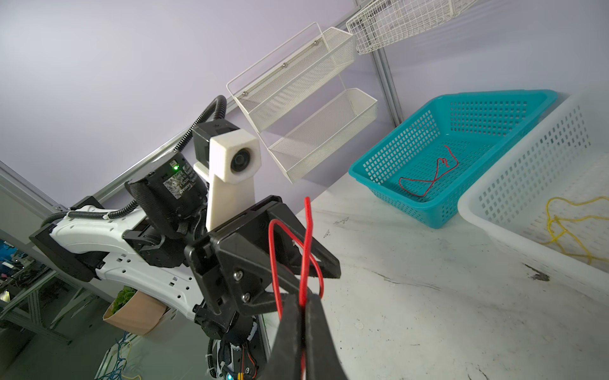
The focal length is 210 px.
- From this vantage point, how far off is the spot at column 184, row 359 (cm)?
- ~53.4 centimeters
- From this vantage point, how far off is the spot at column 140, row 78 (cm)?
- ~53.2 centimeters
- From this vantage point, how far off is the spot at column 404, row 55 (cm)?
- ~65.8 centimeters
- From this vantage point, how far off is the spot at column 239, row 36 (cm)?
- ~57.7 centimeters
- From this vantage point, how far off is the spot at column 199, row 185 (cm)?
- ~23.6 centimeters
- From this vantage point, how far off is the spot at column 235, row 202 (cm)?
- ~18.9 centimeters
